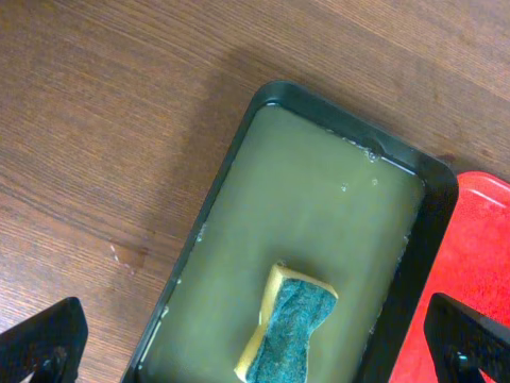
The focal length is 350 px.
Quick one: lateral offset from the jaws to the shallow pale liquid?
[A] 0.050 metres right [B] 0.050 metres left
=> A
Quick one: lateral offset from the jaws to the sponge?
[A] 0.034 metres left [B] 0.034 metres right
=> B
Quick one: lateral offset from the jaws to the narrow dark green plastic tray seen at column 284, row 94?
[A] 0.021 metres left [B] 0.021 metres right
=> B
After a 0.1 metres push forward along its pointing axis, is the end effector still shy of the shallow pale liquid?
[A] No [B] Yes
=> B
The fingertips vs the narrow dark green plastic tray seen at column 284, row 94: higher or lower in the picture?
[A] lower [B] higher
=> A
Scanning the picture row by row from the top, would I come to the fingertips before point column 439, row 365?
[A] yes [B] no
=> A
